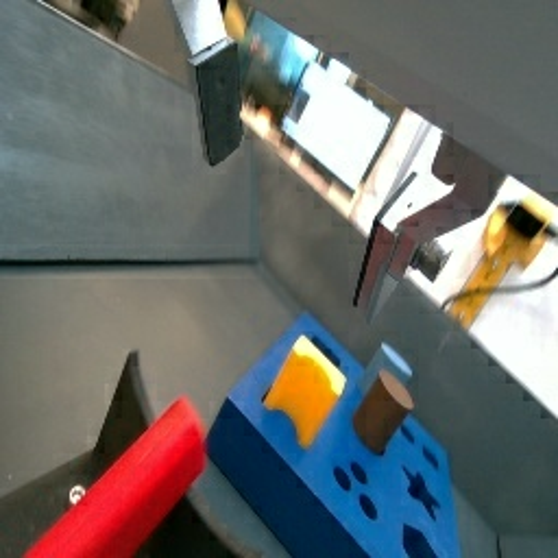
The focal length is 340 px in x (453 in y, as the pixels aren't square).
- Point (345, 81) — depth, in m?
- 0.707 meters
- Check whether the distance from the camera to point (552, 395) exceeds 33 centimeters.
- yes
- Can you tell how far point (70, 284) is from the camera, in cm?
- 33.4 centimeters
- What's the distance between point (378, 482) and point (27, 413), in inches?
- 11.3 inches
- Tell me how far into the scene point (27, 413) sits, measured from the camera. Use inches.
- 9.1 inches
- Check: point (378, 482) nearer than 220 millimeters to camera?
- no
